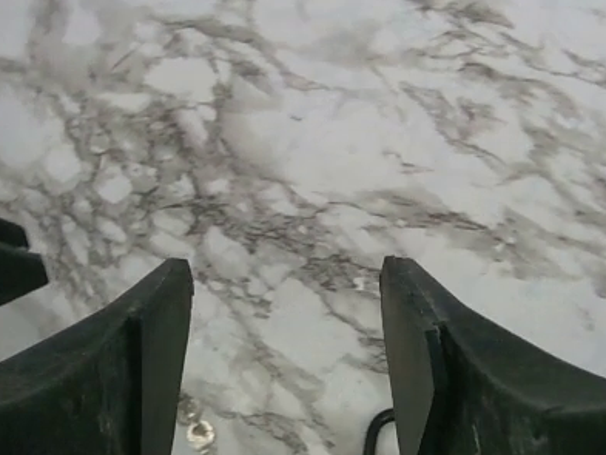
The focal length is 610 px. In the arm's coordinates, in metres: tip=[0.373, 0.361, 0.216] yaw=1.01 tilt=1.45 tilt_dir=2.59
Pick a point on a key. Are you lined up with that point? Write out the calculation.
Key: pixel (199, 431)
Going straight down, the gripper lands at: (320, 434)
Error right in the picture ≈ -0.063 m
Error up in the picture ≈ 0.003 m
Picture right, in the arm's axes = (cos(yaw), sin(yaw)) = (cos(1.01), sin(1.01)) = (0.532, 0.847)
Picture up, in the arm's axes = (-sin(yaw), cos(yaw)) = (-0.847, 0.532)
Move = error right · picture right + error up · picture up = -0.063 · (0.532, 0.847) + 0.003 · (-0.847, 0.532) = (-0.036, -0.052) m
New position = tip + move = (0.373, 0.361) + (-0.036, -0.052) = (0.337, 0.309) m
Distance to move = √((-0.036)² + (-0.052)²) = 0.063 m
Lined up (within 0.02 m)? 0.063 ≥ 0.02, so no
